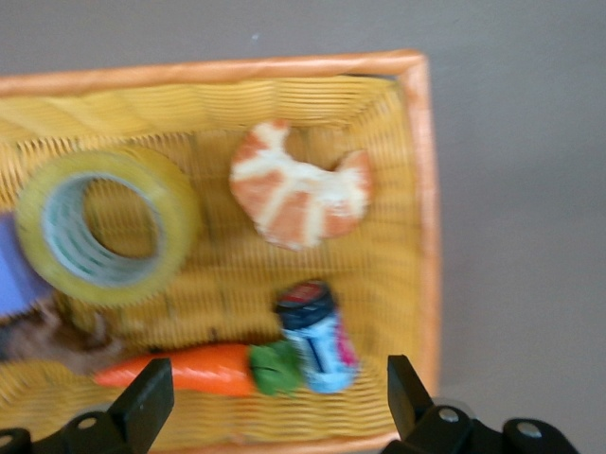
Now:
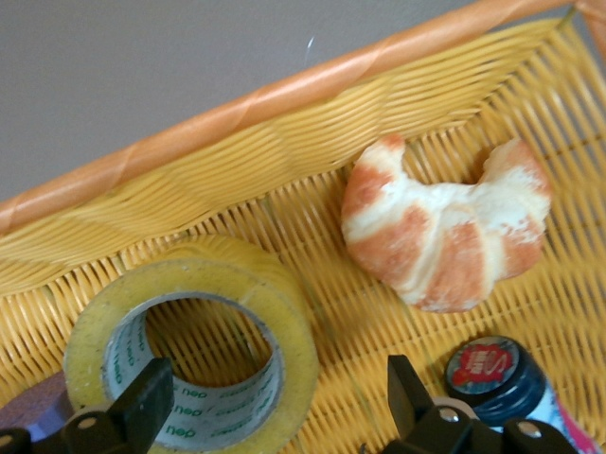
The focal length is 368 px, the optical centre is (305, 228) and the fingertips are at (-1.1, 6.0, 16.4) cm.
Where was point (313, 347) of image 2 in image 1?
[187, 240]
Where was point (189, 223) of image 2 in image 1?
[133, 135]
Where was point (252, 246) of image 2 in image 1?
[172, 164]
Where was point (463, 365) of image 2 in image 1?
[293, 292]
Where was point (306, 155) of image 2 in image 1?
[220, 114]
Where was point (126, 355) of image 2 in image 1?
[64, 209]
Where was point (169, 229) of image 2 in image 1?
[118, 134]
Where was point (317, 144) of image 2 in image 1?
[228, 109]
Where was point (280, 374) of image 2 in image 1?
[162, 251]
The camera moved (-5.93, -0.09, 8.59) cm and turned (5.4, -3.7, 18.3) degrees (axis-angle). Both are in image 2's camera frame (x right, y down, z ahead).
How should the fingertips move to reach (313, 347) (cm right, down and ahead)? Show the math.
In image 1: (187, 240)
Lens distortion: small
Corrected for the turn = (187, 240) rotated by (-5.4, 3.7, -18.3) degrees = (226, 306)
Shift in x = 226 - 313 = -87 px
Pixels from centre = 226 - 305 = -79 px
Depth = (focal length · move right - pixels from centre · move ahead) / shift = (368 · (-5.93) - (-79) · 8.59) / (-87) = (-2182.24 - (-678.61)) / (-87) = -1503.63 / (-87) = 17.3 cm
Right of the camera = (x - centre x) · depth / focal length = (313 - 305) · 17.3 / 368 = 0.4 cm
Down from the camera = (y - centre y) · depth / focal length = (347 - 228) · 17.3 / 368 = 5.6 cm
Offset = (right, down, depth) - fingertips = (0.4, 5.6, 17.3) - (-1.1, 6.0, 16.4) = (1.5, -0.4, 0.9) cm
Is that point where the fingertips would close? maybe
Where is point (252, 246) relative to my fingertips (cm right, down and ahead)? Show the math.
In image 1: (172, 164)
Lens distortion: small
Corrected for the turn = (172, 164) rotated by (-5.4, 3.7, -18.3) degrees = (191, 240)
Shift in x = 191 - 252 = -61 px
Pixels from centre = 191 - 305 = -114 px
Depth = (focal length · move right - pixels from centre · move ahead) / shift = (368 · (-5.93) - (-114) · 8.59) / (-61) = (-2182.24 - (-979.26)) / (-61) = -1202.98 / (-61) = 19.7 cm
Right of the camera = (x - centre x) · depth / focal length = (252 - 305) · 19.7 / 368 = -2.8 cm
Down from the camera = (y - centre y) · depth / focal length = (246 - 228) · 19.7 / 368 = 1.0 cm
Offset = (right, down, depth) - fingertips = (-2.8, 1.0, 19.7) - (-1.1, 6.0, 16.4) = (-1.7, -5.0, 3.3) cm
Is that point where the fingertips would close? no
